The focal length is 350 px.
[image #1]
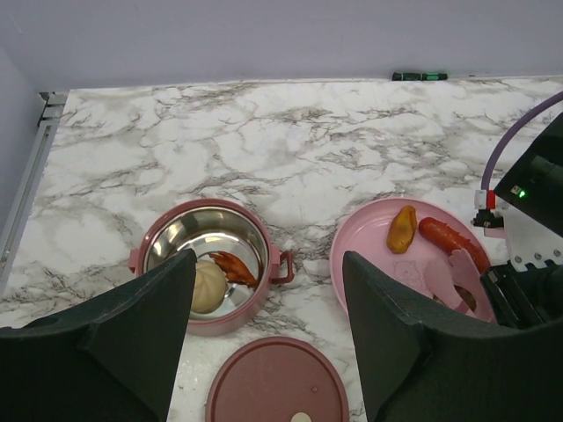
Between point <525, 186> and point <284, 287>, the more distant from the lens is point <284, 287>.
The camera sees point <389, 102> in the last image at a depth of 58.3cm.
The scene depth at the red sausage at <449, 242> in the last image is 42.8cm.
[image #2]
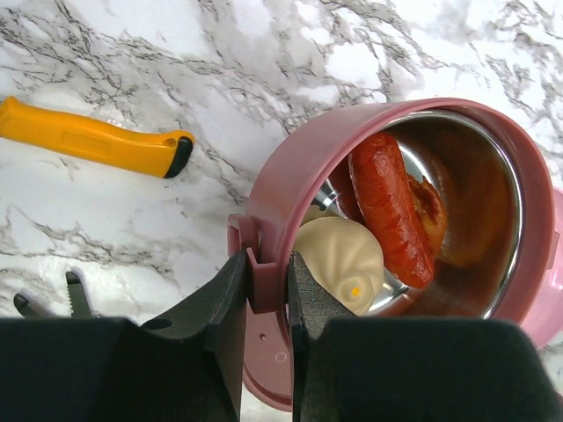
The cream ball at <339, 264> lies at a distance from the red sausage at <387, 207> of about 3.8cm.
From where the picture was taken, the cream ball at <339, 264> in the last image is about 16.4cm away.
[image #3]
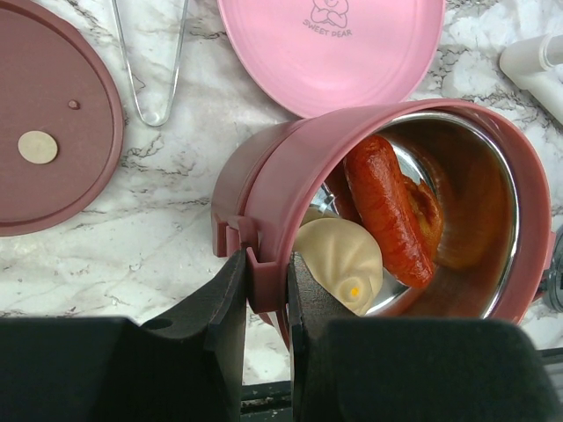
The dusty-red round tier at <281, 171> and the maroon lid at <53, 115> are 17.0cm apart.
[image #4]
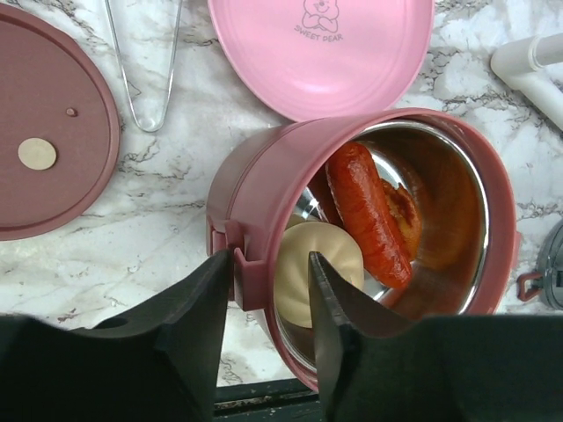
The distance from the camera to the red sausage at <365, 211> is 18.9cm.
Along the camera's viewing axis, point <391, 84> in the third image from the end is 32.7cm out.
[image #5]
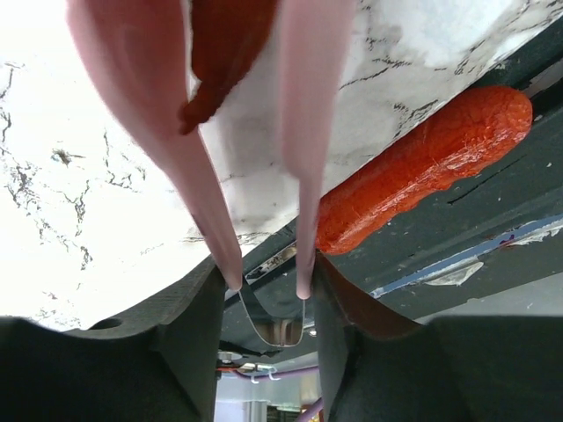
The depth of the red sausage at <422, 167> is 11.4cm.
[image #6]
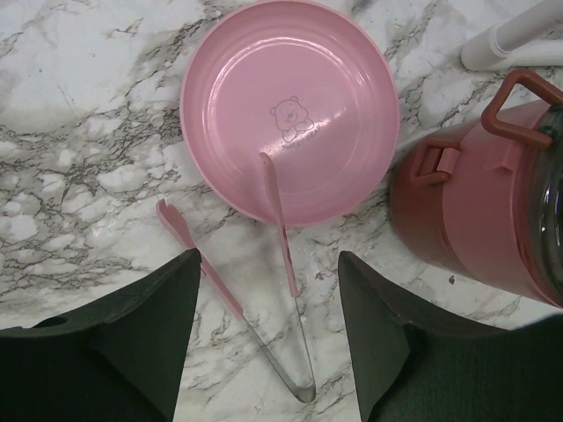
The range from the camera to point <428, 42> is 35.8cm.
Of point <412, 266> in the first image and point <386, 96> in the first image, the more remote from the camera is point <386, 96> in the first image.
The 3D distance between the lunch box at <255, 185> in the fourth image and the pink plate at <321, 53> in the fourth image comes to 17.9cm.
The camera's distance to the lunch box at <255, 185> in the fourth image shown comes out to 17.4cm.
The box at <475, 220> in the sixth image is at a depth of 22.5cm.
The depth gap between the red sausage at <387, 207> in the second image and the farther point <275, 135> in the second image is 12.7cm.
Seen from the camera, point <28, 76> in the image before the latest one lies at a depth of 9.4cm.
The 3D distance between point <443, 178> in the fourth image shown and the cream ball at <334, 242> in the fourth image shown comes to 7.7cm.
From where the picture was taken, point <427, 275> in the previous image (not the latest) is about 19.7cm away.
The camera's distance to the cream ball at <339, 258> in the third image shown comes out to 16.7cm.
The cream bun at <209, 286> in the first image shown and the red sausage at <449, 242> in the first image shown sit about 29.6cm from each other.
